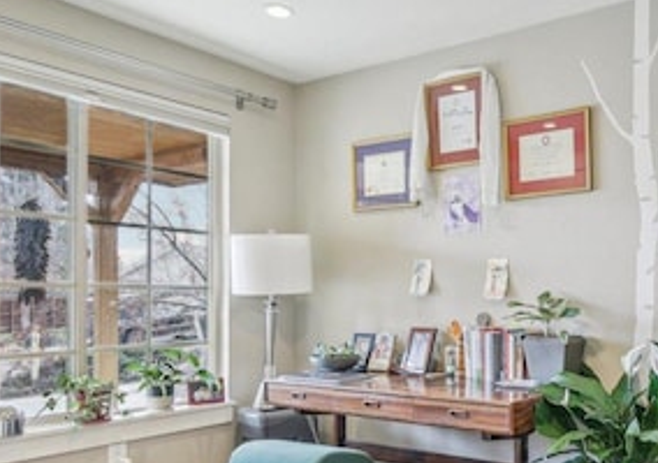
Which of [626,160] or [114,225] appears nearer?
[626,160]

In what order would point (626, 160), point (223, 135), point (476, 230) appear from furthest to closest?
1. point (223, 135)
2. point (476, 230)
3. point (626, 160)

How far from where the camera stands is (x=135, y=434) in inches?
129

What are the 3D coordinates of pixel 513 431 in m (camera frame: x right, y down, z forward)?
(0.71, 0.78, 2.35)

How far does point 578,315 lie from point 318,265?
1.66 m

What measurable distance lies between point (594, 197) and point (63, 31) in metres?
2.41

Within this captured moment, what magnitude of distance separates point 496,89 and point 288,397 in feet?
5.92

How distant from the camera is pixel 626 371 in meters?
2.34

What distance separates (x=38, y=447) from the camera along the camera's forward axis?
3003mm

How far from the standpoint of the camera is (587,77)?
2824 millimetres

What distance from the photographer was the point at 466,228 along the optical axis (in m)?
3.21

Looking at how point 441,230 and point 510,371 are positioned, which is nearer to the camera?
point 510,371

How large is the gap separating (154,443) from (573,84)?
2640mm

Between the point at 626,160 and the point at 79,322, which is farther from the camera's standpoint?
the point at 79,322

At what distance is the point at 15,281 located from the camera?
3185 mm

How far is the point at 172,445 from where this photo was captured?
3404 mm

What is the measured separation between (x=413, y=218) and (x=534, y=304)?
0.84m

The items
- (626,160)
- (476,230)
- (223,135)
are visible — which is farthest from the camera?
(223,135)

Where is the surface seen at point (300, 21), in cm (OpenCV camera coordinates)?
(-8, -94, 327)

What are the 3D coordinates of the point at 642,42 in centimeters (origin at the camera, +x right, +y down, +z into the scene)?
(134, -81, 265)

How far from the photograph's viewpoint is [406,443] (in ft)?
10.9

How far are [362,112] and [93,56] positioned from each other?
1.27 m

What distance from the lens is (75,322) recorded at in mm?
3328
